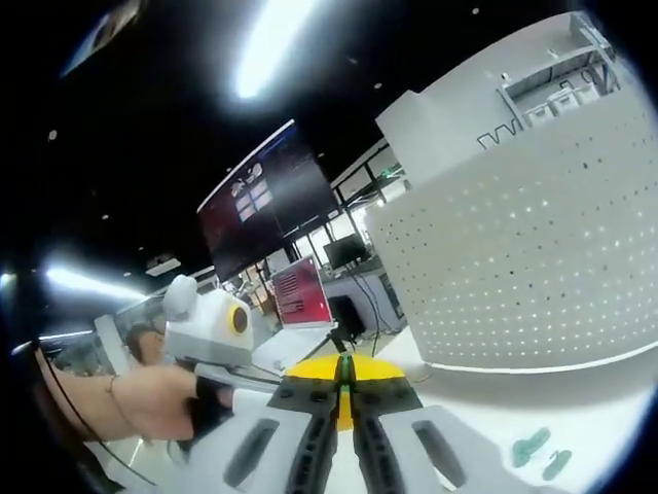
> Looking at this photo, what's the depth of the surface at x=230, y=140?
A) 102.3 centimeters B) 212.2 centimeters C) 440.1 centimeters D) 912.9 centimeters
B
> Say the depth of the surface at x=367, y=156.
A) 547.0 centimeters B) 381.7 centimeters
B
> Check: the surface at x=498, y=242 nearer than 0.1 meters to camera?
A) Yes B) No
B
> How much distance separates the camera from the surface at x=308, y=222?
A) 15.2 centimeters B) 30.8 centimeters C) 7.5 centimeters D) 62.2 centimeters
D
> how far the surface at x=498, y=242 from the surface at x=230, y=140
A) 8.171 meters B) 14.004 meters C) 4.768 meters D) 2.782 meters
D
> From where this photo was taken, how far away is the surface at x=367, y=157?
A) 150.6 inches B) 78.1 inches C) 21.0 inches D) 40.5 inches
A
